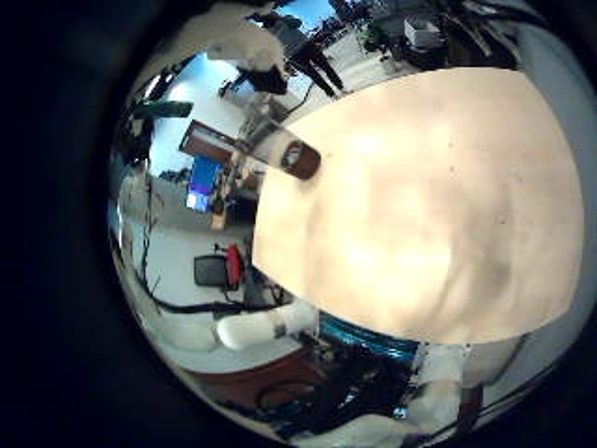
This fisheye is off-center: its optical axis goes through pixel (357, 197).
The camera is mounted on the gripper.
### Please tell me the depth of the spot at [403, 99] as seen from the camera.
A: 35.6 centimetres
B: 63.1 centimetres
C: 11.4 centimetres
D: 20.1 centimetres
A

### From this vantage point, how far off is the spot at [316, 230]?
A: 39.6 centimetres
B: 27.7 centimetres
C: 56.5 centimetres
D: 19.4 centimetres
A

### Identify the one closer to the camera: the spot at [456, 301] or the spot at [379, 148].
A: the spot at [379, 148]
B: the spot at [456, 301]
B

